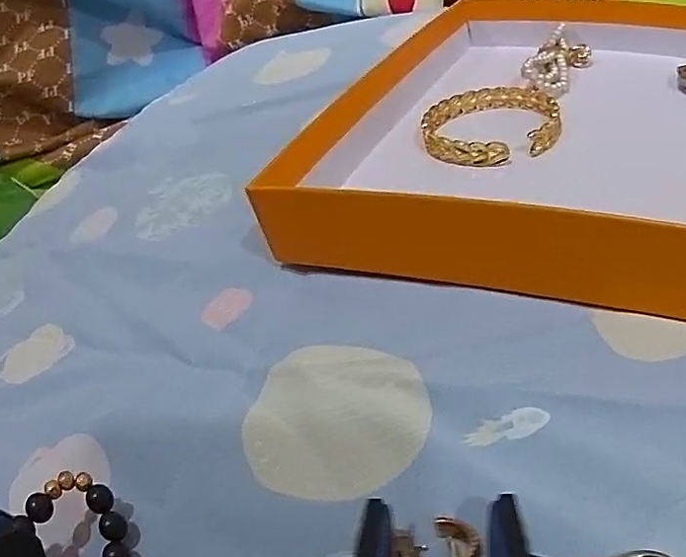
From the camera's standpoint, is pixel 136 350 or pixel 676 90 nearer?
pixel 136 350

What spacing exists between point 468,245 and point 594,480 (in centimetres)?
7.3

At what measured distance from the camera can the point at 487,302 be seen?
0.566ft

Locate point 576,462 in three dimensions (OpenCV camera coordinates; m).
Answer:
(0.052, 0.041, 0.127)

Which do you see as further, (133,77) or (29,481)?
(133,77)

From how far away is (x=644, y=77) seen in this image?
26.1 centimetres

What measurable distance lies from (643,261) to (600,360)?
28mm

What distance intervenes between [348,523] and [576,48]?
259 mm

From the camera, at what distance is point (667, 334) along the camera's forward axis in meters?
0.14

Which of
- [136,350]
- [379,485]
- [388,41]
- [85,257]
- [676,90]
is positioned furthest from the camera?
[388,41]

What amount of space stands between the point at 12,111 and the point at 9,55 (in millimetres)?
59

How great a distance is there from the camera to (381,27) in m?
0.40

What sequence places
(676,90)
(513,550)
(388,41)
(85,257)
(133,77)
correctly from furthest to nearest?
(133,77), (388,41), (85,257), (676,90), (513,550)

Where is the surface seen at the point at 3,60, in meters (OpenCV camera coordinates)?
(-0.352, -0.231, 0.531)

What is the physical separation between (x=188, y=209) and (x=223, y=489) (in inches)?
6.09

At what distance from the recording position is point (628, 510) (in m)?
0.11

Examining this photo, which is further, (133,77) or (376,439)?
(133,77)

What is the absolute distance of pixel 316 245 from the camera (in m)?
0.20

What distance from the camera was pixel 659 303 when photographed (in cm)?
14.5

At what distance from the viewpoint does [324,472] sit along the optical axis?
14.7 centimetres

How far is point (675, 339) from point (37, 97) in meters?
0.61

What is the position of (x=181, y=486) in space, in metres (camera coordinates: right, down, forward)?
(-0.046, 0.055, 0.158)

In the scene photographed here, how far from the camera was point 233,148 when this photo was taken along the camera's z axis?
310mm
